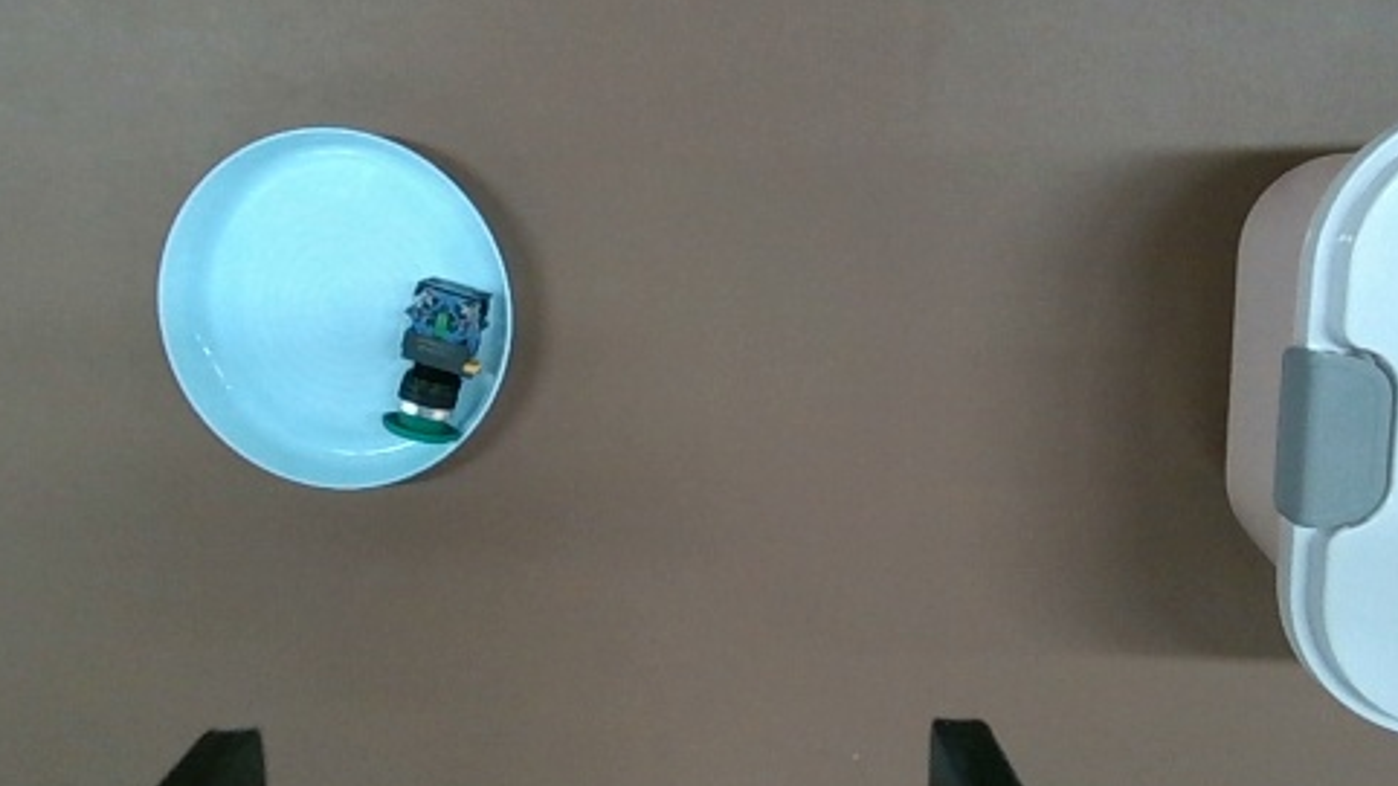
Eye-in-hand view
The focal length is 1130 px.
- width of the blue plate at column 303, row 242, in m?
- 0.184 m
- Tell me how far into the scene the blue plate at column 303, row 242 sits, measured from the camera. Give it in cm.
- 57.5 cm
